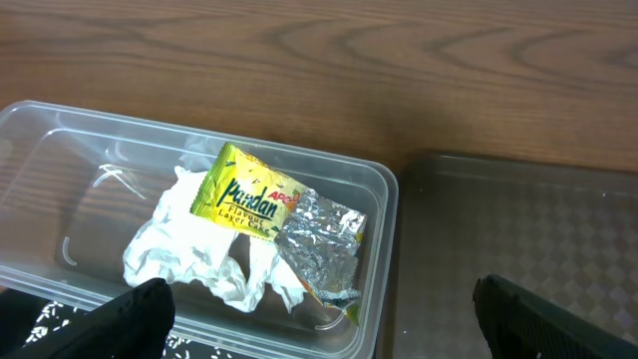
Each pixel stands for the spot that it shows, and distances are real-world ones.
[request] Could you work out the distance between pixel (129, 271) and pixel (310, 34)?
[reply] Around 328 millimeters, point to point.
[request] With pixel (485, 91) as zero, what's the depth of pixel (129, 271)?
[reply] That's about -85 millimeters.
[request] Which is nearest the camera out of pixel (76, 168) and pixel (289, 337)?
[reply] Pixel (289, 337) is closer.
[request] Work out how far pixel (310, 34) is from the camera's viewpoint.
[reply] I'd estimate 404 millimeters.
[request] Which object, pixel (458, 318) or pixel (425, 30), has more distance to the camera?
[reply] Pixel (425, 30) sits farther back.
